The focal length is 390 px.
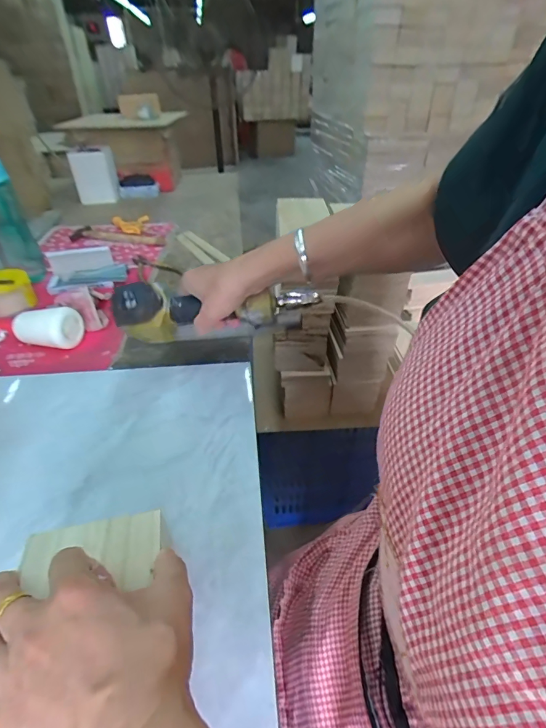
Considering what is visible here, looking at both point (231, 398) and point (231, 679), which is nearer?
point (231, 679)

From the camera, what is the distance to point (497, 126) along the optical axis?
25.6cm

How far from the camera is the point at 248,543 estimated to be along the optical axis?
0.360 metres

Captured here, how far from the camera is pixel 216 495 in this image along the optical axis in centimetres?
39.9

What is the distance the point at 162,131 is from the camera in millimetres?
1241

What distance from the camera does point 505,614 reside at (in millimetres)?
109

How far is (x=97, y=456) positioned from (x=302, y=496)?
2.384ft

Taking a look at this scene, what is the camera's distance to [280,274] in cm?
43.8

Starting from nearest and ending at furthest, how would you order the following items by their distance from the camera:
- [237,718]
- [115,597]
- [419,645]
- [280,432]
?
1. [419,645]
2. [115,597]
3. [237,718]
4. [280,432]

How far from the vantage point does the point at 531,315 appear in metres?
0.142

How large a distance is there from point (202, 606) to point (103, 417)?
0.857 feet

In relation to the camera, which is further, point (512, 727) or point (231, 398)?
point (231, 398)

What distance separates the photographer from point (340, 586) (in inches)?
13.59

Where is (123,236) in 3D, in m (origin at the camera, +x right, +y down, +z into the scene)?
(-0.385, -0.329, 0.997)

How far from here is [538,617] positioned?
0.335 feet

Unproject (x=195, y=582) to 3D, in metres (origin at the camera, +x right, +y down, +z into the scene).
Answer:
(-0.066, 0.188, 0.332)

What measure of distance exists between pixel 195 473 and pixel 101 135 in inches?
47.88

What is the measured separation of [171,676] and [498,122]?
1.240ft

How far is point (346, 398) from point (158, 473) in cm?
51.8

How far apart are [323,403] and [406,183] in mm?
1537

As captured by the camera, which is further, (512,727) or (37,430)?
(37,430)

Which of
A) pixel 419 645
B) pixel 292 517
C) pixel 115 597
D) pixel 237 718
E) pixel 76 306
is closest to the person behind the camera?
pixel 419 645

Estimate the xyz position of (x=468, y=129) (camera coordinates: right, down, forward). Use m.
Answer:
(0.947, -1.138, 1.880)
